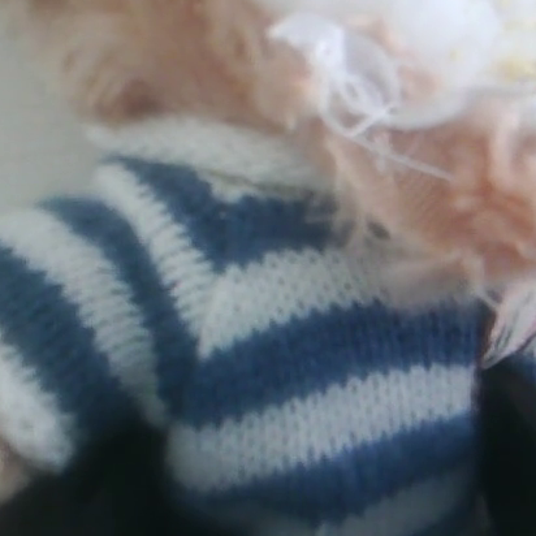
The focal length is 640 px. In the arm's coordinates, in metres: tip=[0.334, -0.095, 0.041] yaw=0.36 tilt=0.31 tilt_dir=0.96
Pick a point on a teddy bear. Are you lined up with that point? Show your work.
Teddy bear: at (227, 264)
Where the gripper would land: (339, 418)
Offset right in the picture ≈ -0.022 m
Offset up in the picture ≈ 0.035 m
Picture right, in the arm's axes = (cos(yaw), sin(yaw)) = (cos(0.36), sin(0.36)) = (0.936, 0.352)
Picture up, in the arm's axes = (-sin(yaw), cos(yaw)) = (-0.352, 0.936)
Move = offset right × picture right + offset up × picture up = -0.022 × (0.936, 0.352) + 0.035 × (-0.352, 0.936) = (-0.033, 0.025) m
New position = tip + move = (0.334, -0.095) + (-0.033, 0.025) = (0.301, -0.070) m
Length of the move = √((-0.033)² + 0.025²) = 0.041 m
Lined up (within 0.02 m)? 0.041 ≥ 0.02, so no
